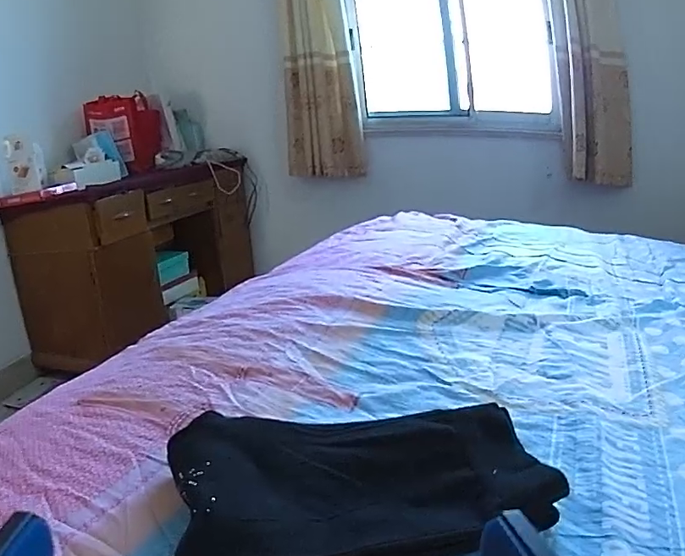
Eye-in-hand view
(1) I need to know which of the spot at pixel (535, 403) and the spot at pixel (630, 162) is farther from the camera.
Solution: the spot at pixel (630, 162)
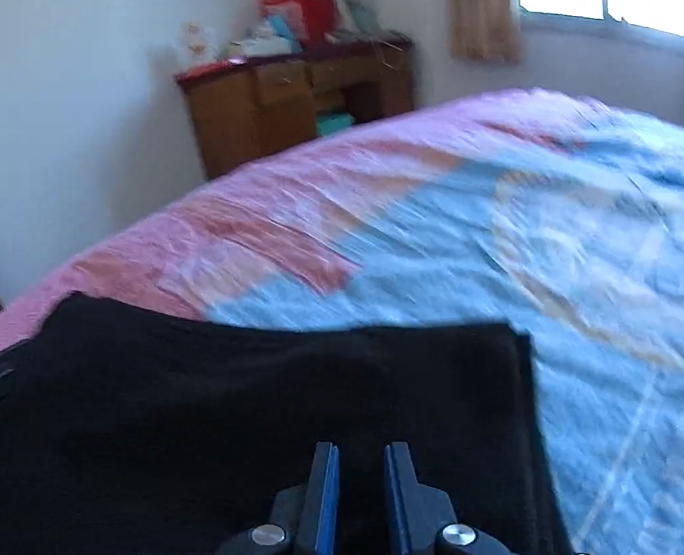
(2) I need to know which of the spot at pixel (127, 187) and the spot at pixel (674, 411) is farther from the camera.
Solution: the spot at pixel (127, 187)
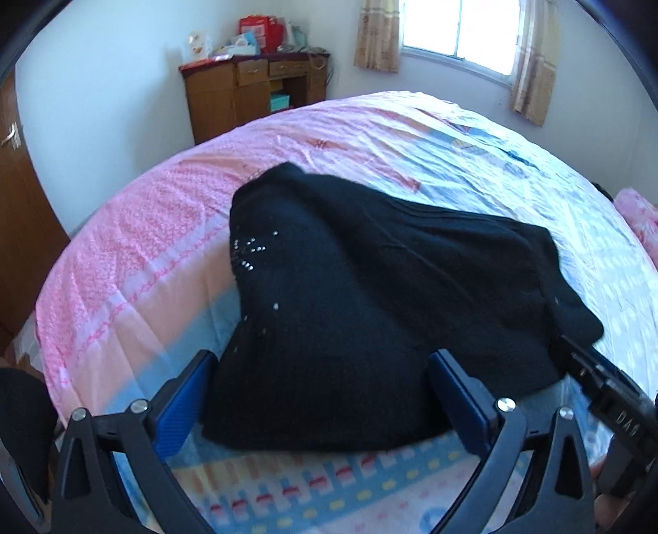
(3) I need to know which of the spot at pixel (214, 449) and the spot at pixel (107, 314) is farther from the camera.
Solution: the spot at pixel (107, 314)
